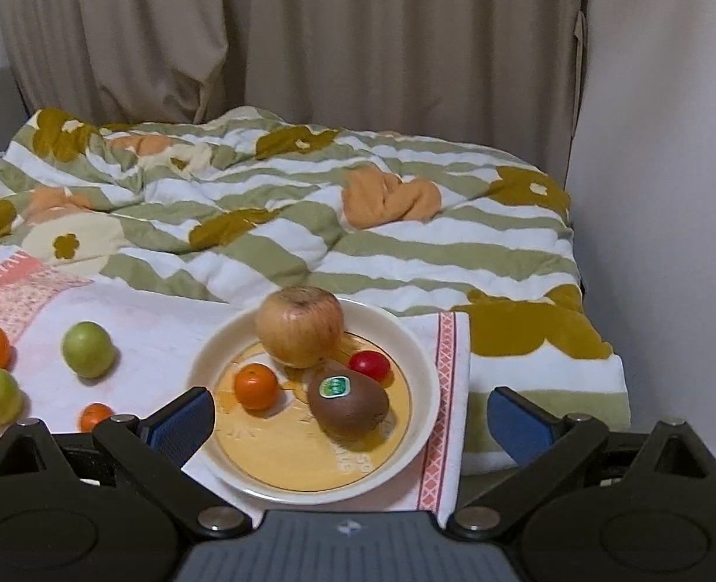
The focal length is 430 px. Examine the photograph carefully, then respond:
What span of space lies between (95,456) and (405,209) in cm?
88.5

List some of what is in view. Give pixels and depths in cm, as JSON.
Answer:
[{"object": "plate", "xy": [414, 348], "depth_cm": 36.0}, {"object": "kiwi", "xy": [350, 406], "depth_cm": 30.0}, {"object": "red cherry tomato", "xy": [370, 365], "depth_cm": 35.0}, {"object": "apple", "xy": [301, 327], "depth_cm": 33.4}]

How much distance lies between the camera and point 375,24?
1181 mm

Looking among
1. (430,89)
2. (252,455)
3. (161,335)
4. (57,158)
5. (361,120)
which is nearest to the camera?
(252,455)

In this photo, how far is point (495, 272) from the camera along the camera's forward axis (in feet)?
2.528

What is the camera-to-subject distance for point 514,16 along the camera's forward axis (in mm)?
1080

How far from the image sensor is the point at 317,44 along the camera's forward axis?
1.267m

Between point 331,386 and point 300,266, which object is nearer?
point 331,386

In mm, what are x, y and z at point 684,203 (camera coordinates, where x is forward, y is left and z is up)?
(608, -581, 154)

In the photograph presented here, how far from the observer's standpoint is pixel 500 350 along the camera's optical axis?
523 mm

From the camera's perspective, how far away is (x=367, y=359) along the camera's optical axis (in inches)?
13.89

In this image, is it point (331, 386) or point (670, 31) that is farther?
point (670, 31)

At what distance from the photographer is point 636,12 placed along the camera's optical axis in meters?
0.677

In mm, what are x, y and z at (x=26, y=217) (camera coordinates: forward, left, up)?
(898, 873, 193)

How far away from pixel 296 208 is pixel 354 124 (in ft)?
2.344

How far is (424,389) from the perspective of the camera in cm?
33.6

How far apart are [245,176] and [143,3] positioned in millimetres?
805

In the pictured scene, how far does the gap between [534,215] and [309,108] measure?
2.977 ft
